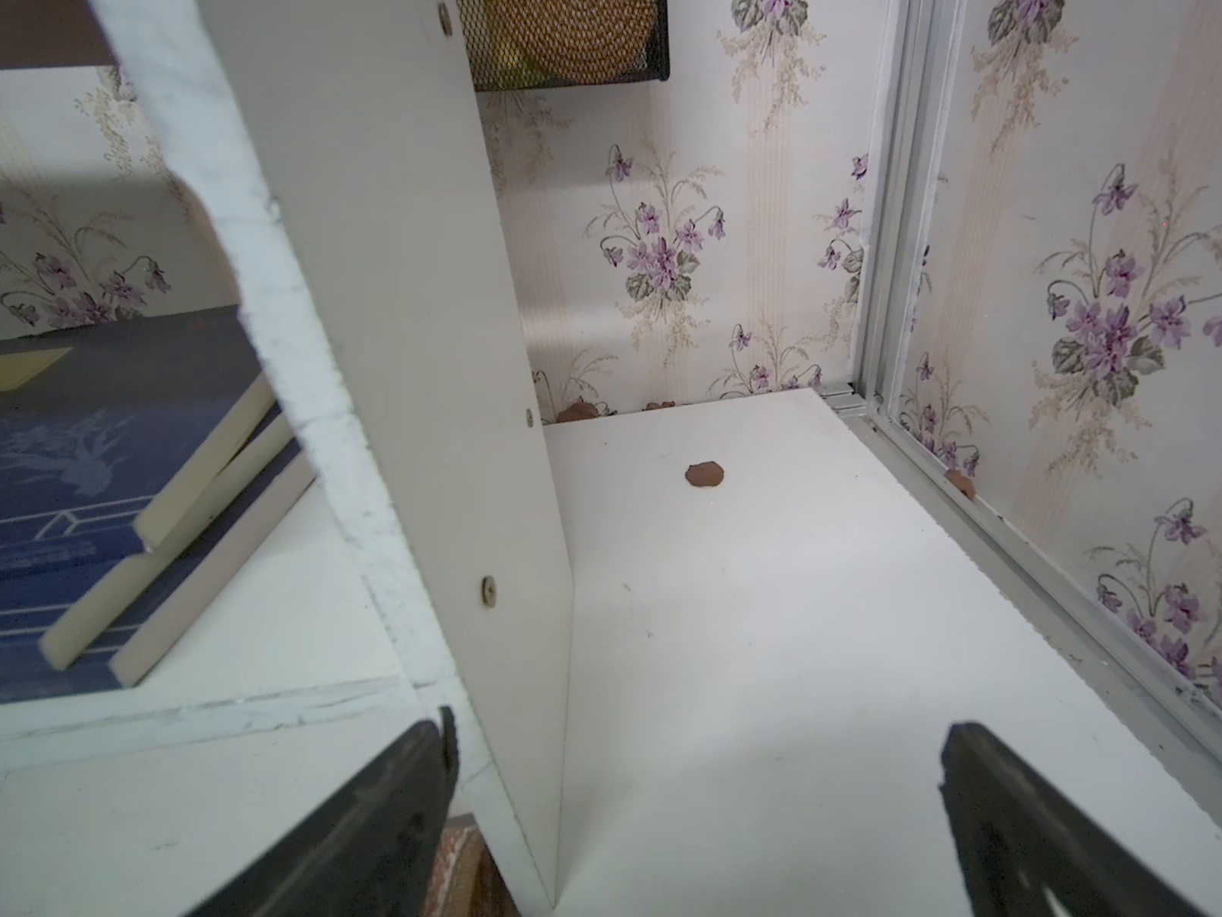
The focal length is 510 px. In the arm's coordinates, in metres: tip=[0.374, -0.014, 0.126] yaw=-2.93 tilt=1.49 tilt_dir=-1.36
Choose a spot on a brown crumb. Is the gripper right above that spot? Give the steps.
Brown crumb: at (704, 473)
Going straight down, the gripper lands: below the image
Offset right in the image ≈ 0.007 m
Offset up in the image ≈ 0.283 m
Image right, in the arm's axes = (cos(yaw), sin(yaw)) = (cos(-2.93), sin(-2.93)) = (-0.978, -0.210)
Image up, in the arm's axes = (-sin(yaw), cos(yaw)) = (0.210, -0.978)
Move = offset right * image right + offset up * image up = 0.007 * (-0.978, -0.210) + 0.283 * (0.210, -0.978) = (0.053, -0.278) m
Target = tip + move = (0.374, -0.014) + (0.053, -0.278) = (0.427, -0.292) m
Distance to move = sqrt(0.053^2 + (-0.278)^2) = 0.283 m
Lined up (within 0.02 m)? 0.283 >= 0.02, so no
